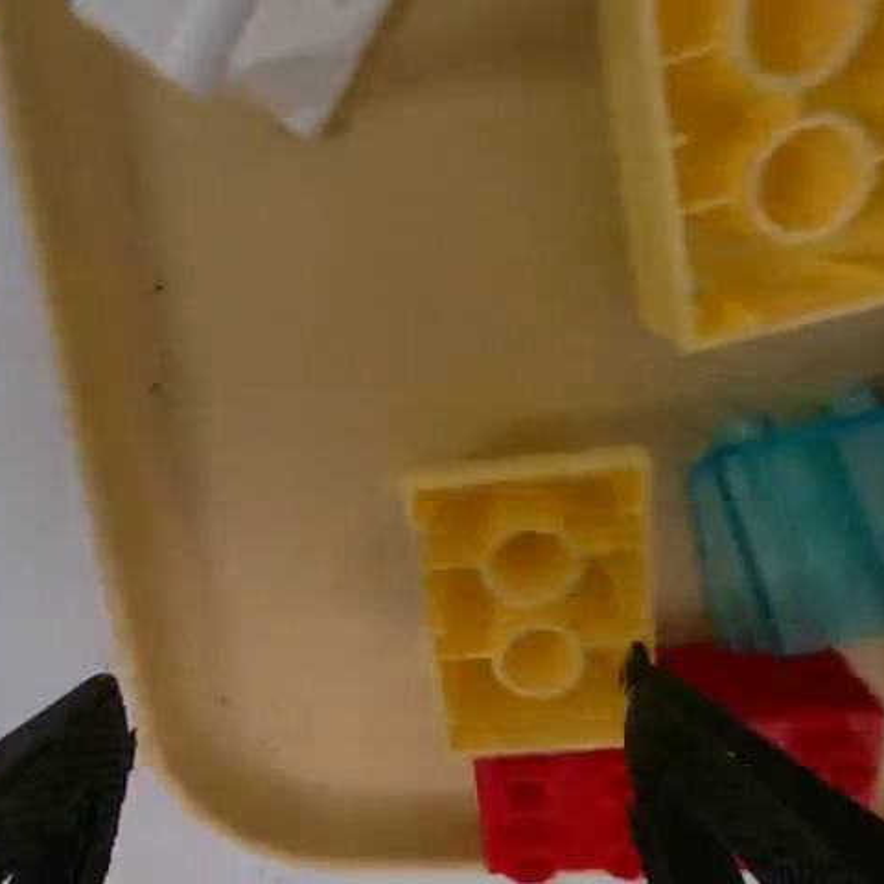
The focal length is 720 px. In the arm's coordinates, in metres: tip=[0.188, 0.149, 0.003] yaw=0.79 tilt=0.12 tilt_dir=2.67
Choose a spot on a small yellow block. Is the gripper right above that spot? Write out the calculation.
Small yellow block: at (542, 610)
Where the gripper would land: (384, 576)
Error right in the picture ≈ 0.023 m
Error up in the picture ≈ 0.006 m (measured in the arm's xy plane; from this camera angle, the point appears below the landing spot)
Picture right, in the arm's axes = (cos(yaw), sin(yaw)) = (cos(0.79), sin(0.79)) = (0.704, 0.710)
Picture up, in the arm's axes = (-sin(yaw), cos(yaw)) = (-0.710, 0.704)
Move = error right × picture right + error up × picture up = 0.023 × (0.704, 0.710) + 0.006 × (-0.710, 0.704) = (0.012, 0.021) m
Goal = tip + move = (0.188, 0.149) + (0.012, 0.021) = (0.200, 0.170) m
Distance to move = √(0.012² + 0.021²) = 0.024 m
Lined up (within 0.02 m)? 0.024 ≥ 0.02, so no
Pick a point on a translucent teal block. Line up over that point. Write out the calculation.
Translucent teal block: at (820, 525)
Where the gripper would land: (384, 576)
Error right in the picture ≈ 0.064 m
Error up in the picture ≈ 0.017 m
Picture right, in the arm's axes = (cos(yaw), sin(yaw)) = (cos(0.79), sin(0.79)) = (0.704, 0.710)
Picture up, in the arm's axes = (-sin(yaw), cos(yaw)) = (-0.710, 0.704)
Move = error right × picture right + error up × picture up = 0.064 × (0.704, 0.710) + 0.017 × (-0.710, 0.704) = (0.033, 0.057) m
Goal = tip + move = (0.188, 0.149) + (0.033, 0.057) = (0.221, 0.206) m
Distance to move = √(0.033² + 0.057²) = 0.066 m
Lined up before moving (within 0.02 m)? 0.066 ≥ 0.02, so no
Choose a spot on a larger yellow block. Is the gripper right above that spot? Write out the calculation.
Larger yellow block: at (802, 175)
Where the gripper would land: (384, 576)
Error right in the picture ≈ 0.048 m
Error up in the picture ≈ 0.066 m
Picture right, in the arm's axes = (cos(yaw), sin(yaw)) = (cos(0.79), sin(0.79)) = (0.704, 0.710)
Picture up, in the arm's axes = (-sin(yaw), cos(yaw)) = (-0.710, 0.704)
Move = error right × picture right + error up × picture up = 0.048 × (0.704, 0.710) + 0.066 × (-0.710, 0.704) = (-0.013, 0.081) m
Goal = tip + move = (0.188, 0.149) + (-0.013, 0.081) = (0.175, 0.230) m
Distance to move = √((-0.013)² + 0.081²) = 0.082 m
Lined up (within 0.02 m)? 0.082 ≥ 0.02, so no
